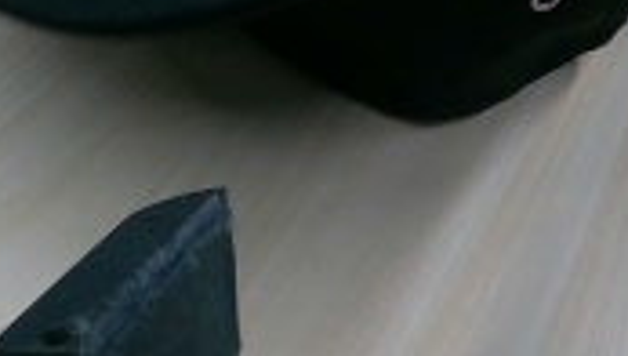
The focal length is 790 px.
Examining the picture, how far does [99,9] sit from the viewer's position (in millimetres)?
178

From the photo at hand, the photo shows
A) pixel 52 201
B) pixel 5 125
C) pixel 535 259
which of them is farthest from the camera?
pixel 5 125

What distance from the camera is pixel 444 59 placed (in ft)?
0.746

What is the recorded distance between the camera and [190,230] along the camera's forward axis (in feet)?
0.297

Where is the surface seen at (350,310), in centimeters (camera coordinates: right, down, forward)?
(1.1, 3.7, 22.4)

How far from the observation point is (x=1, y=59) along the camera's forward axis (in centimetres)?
29.5

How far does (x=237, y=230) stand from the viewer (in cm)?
24.3

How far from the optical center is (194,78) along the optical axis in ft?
0.941

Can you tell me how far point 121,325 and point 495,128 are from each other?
0.209 meters

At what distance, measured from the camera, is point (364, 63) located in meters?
0.246

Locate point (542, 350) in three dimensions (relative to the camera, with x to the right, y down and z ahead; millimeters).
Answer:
(64, 48, 212)

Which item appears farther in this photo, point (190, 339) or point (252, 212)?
point (252, 212)

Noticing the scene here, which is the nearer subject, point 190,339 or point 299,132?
point 190,339

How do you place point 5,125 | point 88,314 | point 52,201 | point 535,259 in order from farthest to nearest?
point 5,125 > point 52,201 > point 535,259 > point 88,314

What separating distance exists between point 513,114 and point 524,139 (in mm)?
12

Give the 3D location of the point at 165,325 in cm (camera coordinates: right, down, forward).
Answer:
(-1.4, 1.5, 8.2)

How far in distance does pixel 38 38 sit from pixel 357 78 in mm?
119

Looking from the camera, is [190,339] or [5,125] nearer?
[190,339]

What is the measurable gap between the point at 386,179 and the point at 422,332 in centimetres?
5.6

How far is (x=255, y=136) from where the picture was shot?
0.877 ft

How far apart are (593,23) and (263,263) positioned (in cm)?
12.3

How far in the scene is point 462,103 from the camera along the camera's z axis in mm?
257
